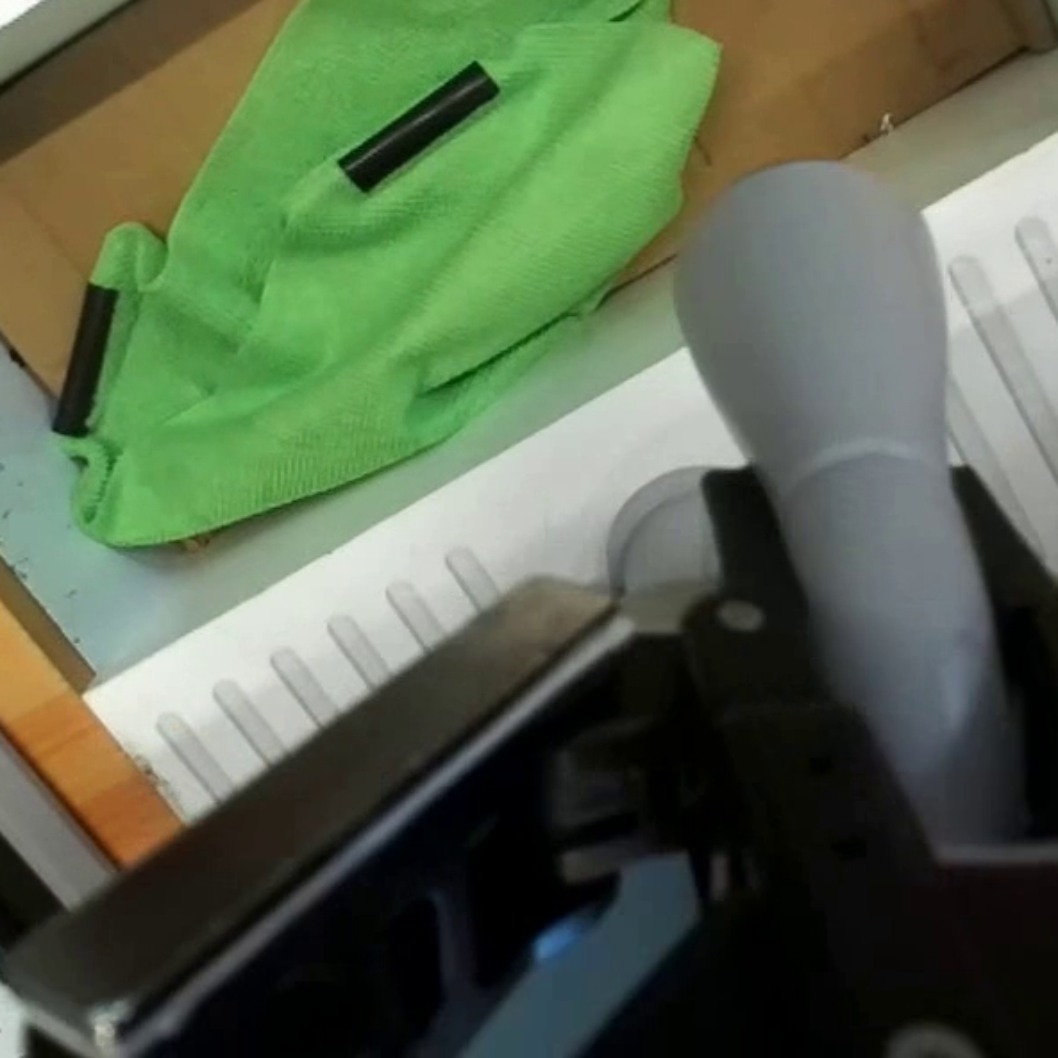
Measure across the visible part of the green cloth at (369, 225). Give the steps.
Real size ≈ 11.1 cm
Endpoints: (236, 110), (530, 363)
Size in the image = √((530 − 236)² + (363 − 110)²) = 388 px
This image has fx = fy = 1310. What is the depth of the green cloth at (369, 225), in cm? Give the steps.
Depth = focal length × real size ÷ size in the image = 1310 × 11.1 ÷ 388 = 37.5 cm
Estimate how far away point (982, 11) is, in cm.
39.0
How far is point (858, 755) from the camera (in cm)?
9.7
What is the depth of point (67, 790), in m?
0.333
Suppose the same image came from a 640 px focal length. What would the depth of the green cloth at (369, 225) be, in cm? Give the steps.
Depth = focal length × real size ÷ size in the image = 640 × 11.1 ÷ 388 = 18.3 cm
